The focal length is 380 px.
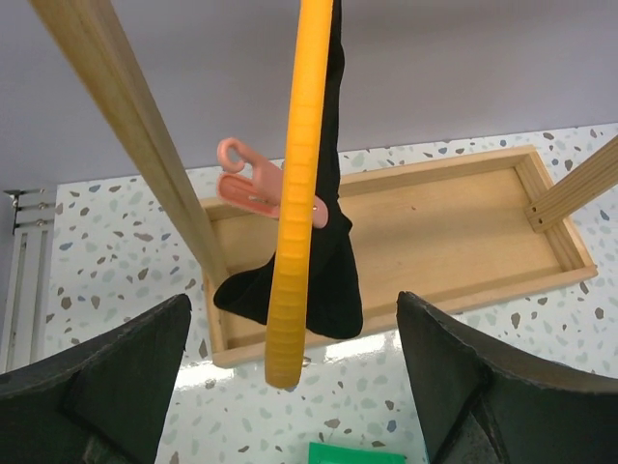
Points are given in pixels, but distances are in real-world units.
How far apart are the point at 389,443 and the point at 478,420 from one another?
0.49m

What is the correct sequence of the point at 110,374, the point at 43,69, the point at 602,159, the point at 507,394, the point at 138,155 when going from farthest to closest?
the point at 602,159 > the point at 43,69 > the point at 138,155 > the point at 110,374 > the point at 507,394

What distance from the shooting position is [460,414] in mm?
88

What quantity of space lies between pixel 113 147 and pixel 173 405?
0.38 meters

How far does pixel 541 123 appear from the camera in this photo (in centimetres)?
69.5

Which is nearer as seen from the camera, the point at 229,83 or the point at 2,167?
the point at 229,83

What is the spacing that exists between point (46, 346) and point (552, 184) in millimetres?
800

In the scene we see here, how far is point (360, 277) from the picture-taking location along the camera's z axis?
0.58 meters

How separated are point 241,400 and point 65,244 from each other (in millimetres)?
359

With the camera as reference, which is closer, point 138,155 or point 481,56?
point 138,155

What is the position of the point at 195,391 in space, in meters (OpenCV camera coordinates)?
(-0.162, 0.212, 0.507)

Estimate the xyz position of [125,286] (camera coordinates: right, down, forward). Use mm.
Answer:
(-281, 76, 553)

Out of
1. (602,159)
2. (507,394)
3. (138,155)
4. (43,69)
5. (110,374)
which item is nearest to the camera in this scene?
(507,394)

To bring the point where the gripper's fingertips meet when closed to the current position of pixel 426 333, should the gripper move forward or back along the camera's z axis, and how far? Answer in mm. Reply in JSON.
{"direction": "back", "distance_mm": 36}

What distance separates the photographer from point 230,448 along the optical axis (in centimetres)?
48.5

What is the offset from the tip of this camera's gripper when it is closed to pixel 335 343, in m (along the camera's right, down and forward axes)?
(0.038, 0.132, 0.395)

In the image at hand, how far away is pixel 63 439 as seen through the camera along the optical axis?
0.235ft

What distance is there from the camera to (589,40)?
20.29 inches

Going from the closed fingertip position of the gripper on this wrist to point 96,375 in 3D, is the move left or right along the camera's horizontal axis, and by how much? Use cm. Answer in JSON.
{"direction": "left", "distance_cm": 4.0}

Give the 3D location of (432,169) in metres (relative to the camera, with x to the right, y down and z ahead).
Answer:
(0.190, -0.106, 0.611)

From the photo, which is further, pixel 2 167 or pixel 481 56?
pixel 2 167

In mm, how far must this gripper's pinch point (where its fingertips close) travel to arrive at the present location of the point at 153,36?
376

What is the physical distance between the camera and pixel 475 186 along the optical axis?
653 mm

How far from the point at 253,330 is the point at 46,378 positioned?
18.80 inches

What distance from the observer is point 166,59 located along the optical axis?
424mm

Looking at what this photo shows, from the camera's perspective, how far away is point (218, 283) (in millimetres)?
477

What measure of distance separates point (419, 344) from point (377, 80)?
471mm
